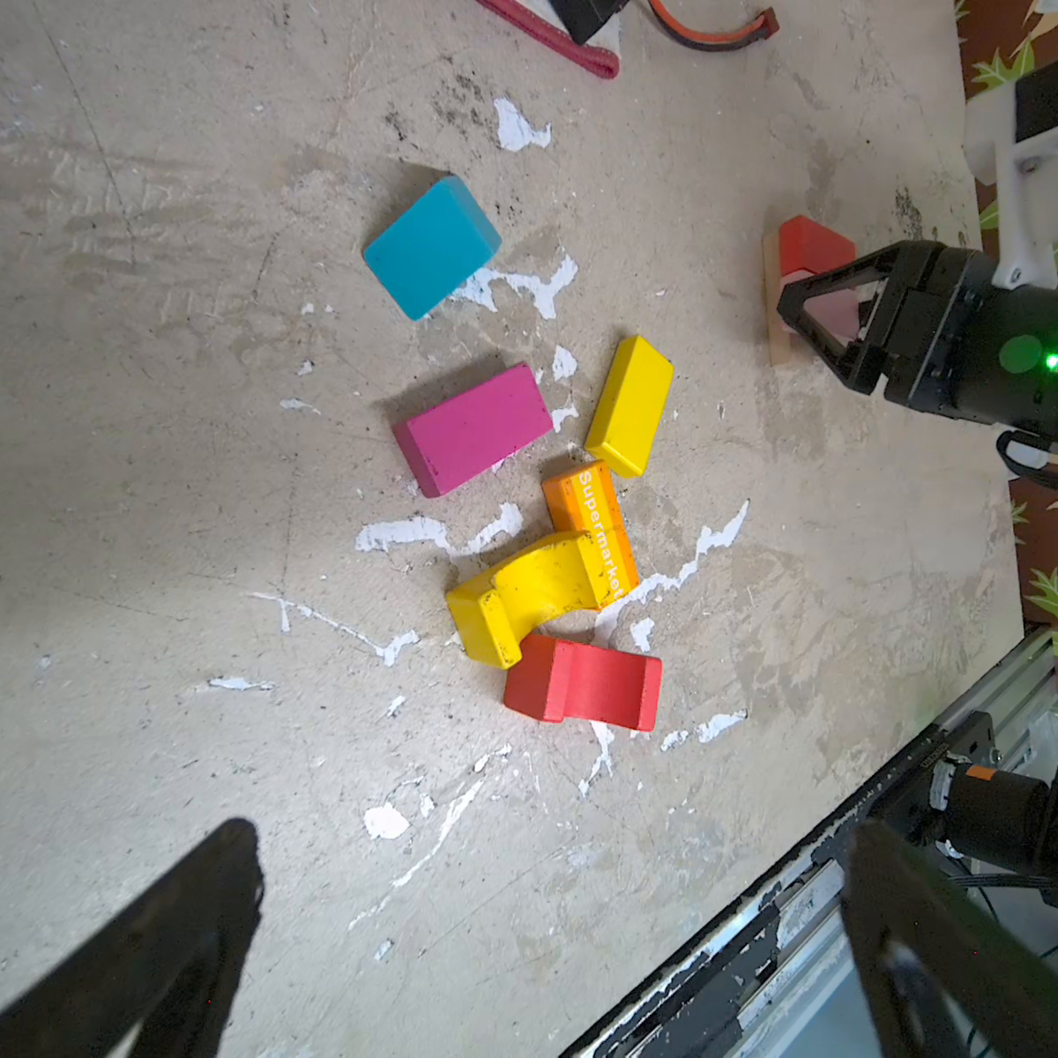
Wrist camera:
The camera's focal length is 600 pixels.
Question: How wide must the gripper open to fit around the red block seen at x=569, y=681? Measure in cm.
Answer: My estimate is 2.9 centimetres.

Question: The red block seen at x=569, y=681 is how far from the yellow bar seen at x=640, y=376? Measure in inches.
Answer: roughly 5.4 inches

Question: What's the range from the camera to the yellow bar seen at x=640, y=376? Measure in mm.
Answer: Looks like 285 millimetres.

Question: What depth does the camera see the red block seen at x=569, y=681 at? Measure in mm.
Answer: That's 238 millimetres.

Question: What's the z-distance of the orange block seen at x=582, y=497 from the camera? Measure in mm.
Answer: Roughly 262 millimetres.

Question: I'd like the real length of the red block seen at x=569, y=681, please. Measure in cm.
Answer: 6.8 centimetres.

